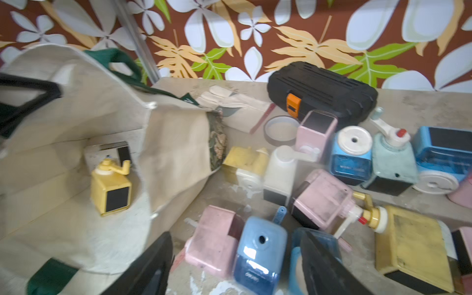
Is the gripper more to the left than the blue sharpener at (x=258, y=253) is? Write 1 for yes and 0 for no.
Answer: 1
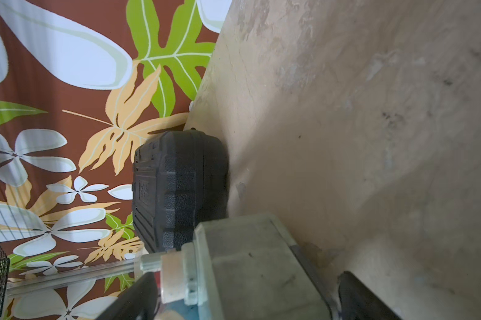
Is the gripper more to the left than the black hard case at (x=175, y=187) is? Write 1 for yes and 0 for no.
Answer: 0
